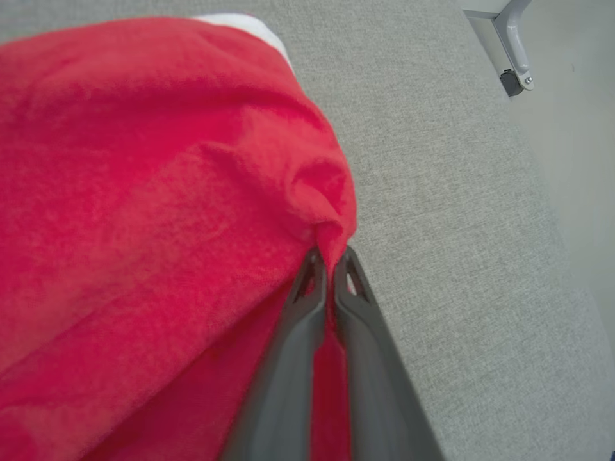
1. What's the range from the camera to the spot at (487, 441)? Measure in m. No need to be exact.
0.17 metres.
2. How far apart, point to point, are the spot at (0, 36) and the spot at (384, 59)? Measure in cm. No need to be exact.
21 centimetres.
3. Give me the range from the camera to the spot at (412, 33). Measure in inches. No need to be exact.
9 inches.
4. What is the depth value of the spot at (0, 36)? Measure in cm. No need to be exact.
15 centimetres.
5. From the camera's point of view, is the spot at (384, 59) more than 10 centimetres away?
Yes.
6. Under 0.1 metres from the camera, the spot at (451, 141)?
No.
